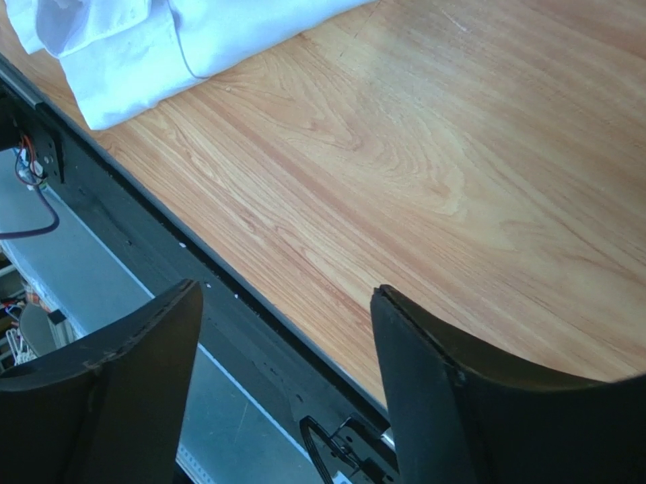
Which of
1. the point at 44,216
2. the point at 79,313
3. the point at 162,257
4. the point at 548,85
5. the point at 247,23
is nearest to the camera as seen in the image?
the point at 548,85

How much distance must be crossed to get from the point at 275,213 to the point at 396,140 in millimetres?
108

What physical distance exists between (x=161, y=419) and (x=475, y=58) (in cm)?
16.7

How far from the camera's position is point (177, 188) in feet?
1.160

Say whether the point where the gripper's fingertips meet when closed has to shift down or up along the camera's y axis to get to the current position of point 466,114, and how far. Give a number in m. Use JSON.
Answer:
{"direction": "up", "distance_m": 0.070}

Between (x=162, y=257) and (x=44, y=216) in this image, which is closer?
(x=162, y=257)

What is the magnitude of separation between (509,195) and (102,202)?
420 millimetres

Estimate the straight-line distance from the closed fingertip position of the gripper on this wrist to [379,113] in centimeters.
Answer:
10.7

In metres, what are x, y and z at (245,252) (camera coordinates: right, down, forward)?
(-0.061, 0.008, 0.336)

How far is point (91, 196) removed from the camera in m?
0.466

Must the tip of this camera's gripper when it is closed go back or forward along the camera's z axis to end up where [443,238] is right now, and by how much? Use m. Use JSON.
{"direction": "forward", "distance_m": 0.072}

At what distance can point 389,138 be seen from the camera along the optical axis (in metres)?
0.213

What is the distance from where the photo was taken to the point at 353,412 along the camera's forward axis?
0.341 m

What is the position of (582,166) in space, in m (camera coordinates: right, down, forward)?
(0.097, -0.028, 0.170)

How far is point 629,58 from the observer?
147 mm

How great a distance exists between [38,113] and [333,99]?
0.407 m

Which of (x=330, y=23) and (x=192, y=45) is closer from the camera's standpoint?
(x=330, y=23)

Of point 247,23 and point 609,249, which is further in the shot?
point 247,23

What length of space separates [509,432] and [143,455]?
0.073 metres

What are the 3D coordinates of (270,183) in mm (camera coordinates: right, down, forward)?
(-35, -38, 280)

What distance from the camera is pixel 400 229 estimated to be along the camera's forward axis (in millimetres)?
235

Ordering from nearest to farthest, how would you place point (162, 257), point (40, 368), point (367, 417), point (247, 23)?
point (40, 368)
point (247, 23)
point (367, 417)
point (162, 257)

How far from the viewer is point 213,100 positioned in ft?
0.908

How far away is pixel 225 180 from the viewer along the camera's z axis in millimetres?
308

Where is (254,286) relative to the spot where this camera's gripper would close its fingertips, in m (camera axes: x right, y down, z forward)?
(-0.044, 0.020, 0.202)

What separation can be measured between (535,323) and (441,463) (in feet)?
0.488

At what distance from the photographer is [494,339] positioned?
231mm
